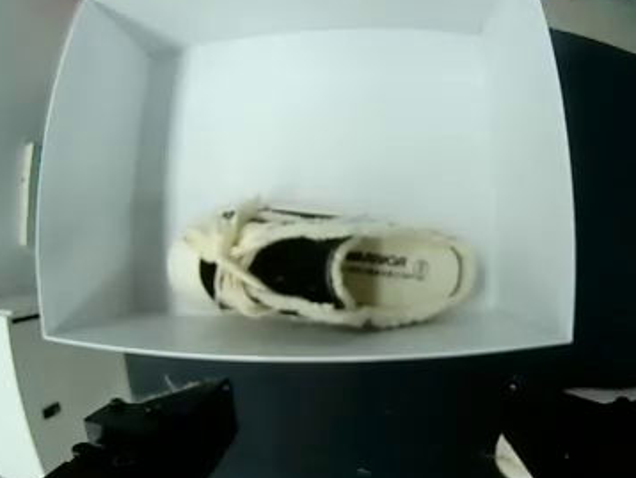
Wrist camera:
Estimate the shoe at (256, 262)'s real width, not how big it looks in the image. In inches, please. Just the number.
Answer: 2.9
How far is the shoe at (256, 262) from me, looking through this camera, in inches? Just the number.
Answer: 11.1
